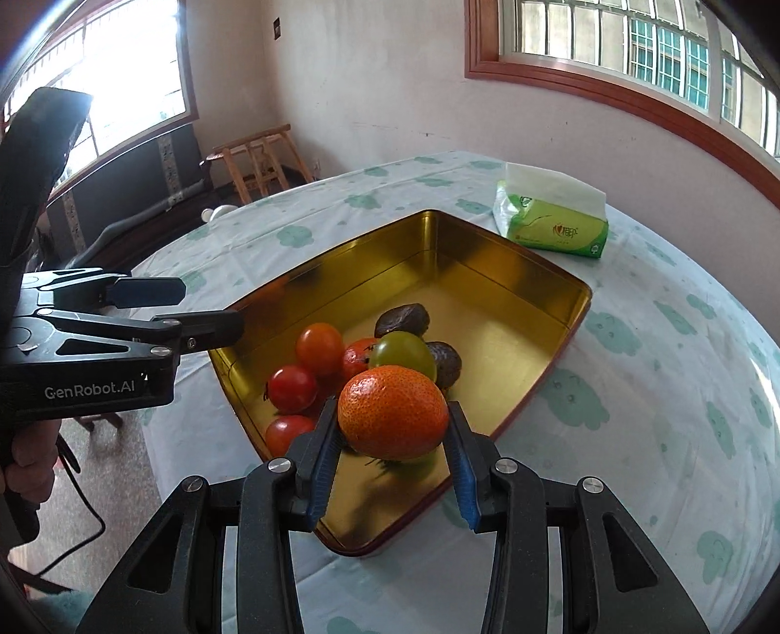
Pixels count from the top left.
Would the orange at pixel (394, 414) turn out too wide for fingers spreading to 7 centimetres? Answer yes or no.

no

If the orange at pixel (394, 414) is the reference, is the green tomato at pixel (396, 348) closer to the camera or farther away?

farther

